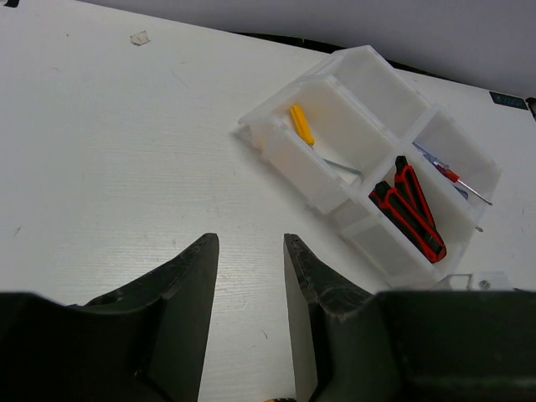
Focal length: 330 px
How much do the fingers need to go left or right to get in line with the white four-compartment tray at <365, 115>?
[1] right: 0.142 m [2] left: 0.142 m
1
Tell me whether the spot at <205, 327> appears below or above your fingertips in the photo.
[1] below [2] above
1
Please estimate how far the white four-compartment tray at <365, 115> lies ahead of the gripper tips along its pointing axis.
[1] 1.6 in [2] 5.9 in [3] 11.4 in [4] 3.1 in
3
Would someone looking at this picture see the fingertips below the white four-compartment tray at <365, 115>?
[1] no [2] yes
2
